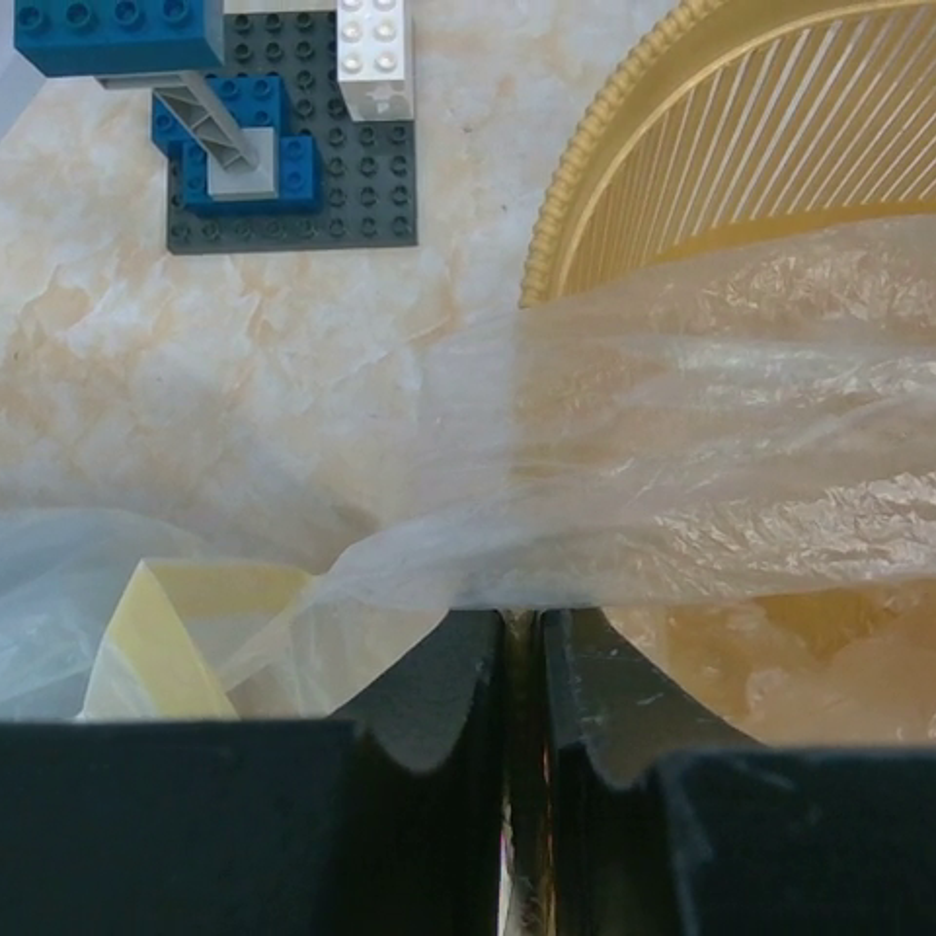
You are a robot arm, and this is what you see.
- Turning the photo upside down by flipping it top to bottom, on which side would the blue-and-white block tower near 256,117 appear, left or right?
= left
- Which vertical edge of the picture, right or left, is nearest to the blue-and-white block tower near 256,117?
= left
